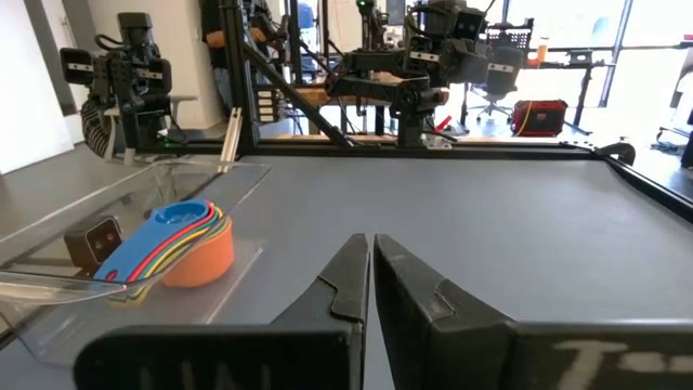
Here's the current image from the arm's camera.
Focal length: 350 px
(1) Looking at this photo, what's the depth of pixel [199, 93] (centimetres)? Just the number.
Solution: 362.1
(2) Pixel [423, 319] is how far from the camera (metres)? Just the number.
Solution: 0.061
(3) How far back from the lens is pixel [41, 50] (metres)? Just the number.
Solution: 3.443
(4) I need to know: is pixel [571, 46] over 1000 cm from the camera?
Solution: No
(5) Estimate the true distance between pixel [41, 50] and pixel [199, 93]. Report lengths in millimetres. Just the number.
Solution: 1540
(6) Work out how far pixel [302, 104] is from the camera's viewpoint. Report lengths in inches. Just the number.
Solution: 31.3
